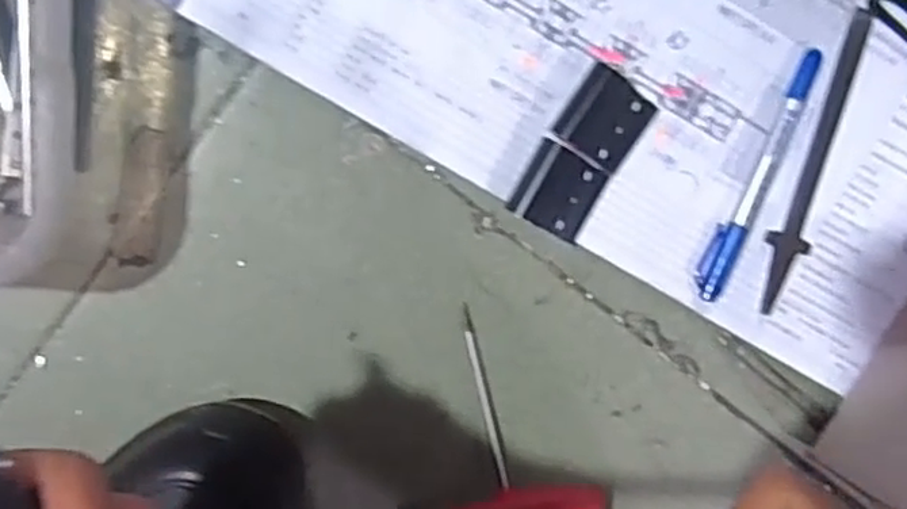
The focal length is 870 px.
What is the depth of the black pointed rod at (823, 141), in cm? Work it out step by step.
Edges: (865, 9), (763, 314)
Physical span parallel to the image plane ≈ 16.2 cm
Apparent span = sqrt((865 - 763)^2 + (314 - 9)^2) = 322 px
Depth = focal length * physical span / apparent span = 870 * 16.2 / 322 = 43.8 cm
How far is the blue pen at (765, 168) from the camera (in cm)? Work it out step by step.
Edges: (822, 54), (700, 298)
Physical span parallel to the image plane ≈ 13.4 cm
Apparent span = sqrt((822 - 700)^2 + (298 - 54)^2) = 273 px
Depth = focal length * physical span / apparent span = 870 * 13.4 / 273 = 42.7 cm
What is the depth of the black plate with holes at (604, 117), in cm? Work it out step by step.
Edges: (628, 80), (578, 151)
Physical span parallel to the image plane ≈ 4.2 cm
Apparent span = sqrt((628 - 578)^2 + (151 - 80)^2) = 87 px
Depth = focal length * physical span / apparent span = 870 * 4.2 / 87 = 42.0 cm
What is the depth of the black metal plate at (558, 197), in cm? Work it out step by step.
Edges: (577, 155), (537, 226)
Physical span parallel to the image plane ≈ 4.0 cm
Apparent span = sqrt((577 - 537)^2 + (226 - 155)^2) = 81 px
Depth = focal length * physical span / apparent span = 870 * 4.0 / 81 = 43.0 cm
